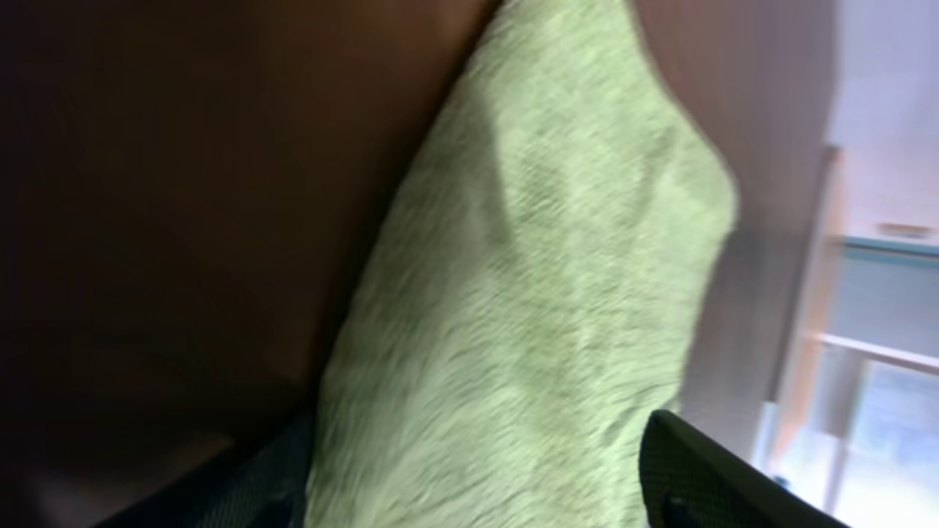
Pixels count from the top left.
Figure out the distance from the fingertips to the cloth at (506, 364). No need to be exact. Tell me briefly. 53 mm.
